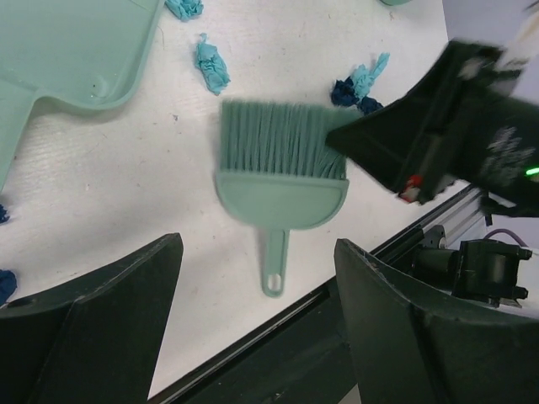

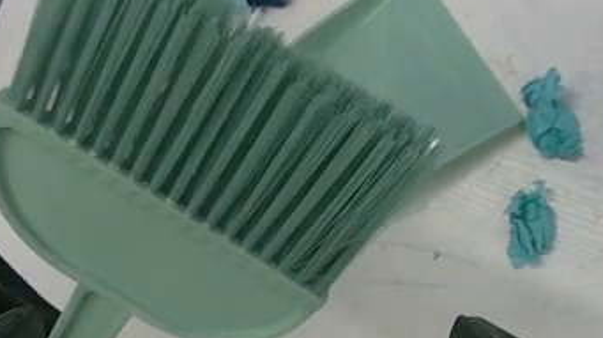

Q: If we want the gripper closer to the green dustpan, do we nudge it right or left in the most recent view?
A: Right.
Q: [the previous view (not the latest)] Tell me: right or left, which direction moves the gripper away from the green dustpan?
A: Right.
